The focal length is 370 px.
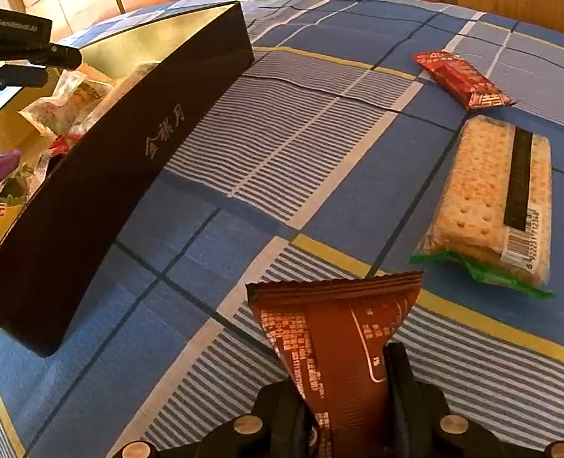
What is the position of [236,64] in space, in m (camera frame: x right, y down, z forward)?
(-0.039, -0.127, 0.266)

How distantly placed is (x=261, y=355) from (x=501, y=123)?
6.38 inches

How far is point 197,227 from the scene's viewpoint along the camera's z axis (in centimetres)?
17.4

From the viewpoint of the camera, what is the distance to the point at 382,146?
0.190 m

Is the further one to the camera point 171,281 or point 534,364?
point 171,281

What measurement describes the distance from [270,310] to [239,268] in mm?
55

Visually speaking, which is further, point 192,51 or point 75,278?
point 192,51

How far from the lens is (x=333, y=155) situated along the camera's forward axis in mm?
192

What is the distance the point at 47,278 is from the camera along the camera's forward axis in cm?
14.0

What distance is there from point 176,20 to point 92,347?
10.92 inches

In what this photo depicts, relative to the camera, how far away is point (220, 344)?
0.435 ft

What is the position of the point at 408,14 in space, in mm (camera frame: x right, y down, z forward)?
(118, -223, 315)

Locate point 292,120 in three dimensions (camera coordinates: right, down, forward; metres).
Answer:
(0.005, -0.066, 0.219)

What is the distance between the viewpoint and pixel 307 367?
9.0 cm

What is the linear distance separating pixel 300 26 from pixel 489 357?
33.3cm

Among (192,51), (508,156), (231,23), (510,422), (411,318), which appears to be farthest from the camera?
(231,23)

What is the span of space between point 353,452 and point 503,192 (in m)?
0.117

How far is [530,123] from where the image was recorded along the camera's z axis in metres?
0.185

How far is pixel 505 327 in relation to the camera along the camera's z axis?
4.48 inches

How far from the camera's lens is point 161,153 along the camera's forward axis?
206mm

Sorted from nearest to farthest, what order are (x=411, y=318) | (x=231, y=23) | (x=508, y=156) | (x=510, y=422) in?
(x=510, y=422), (x=411, y=318), (x=508, y=156), (x=231, y=23)

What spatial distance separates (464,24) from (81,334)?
392mm

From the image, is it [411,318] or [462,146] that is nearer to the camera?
[411,318]
